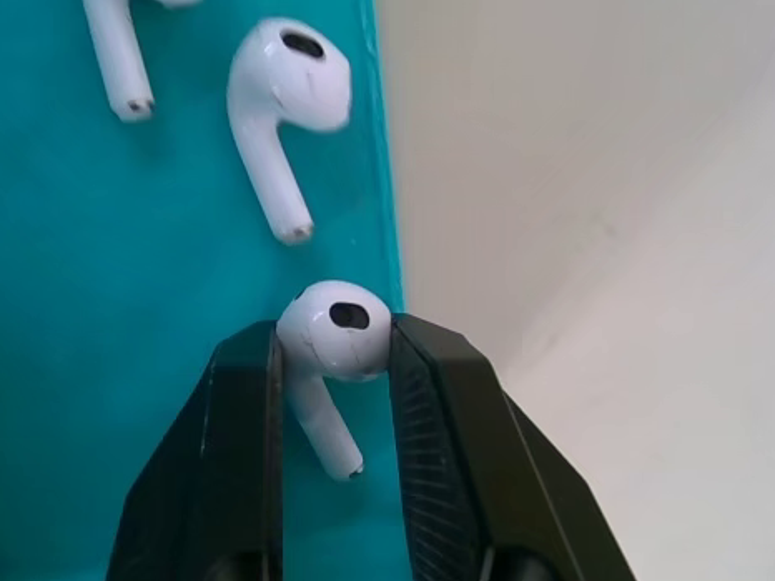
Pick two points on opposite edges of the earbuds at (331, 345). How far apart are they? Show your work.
Physical span ≈ 3.0 cm
Edge pixels: (319, 459), (339, 281)
Span in pixels = sqrt((339 - 319)^2 + (459 - 281)^2) = 179 px
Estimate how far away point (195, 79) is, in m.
0.108
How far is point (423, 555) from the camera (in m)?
0.077
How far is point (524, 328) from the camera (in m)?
0.126
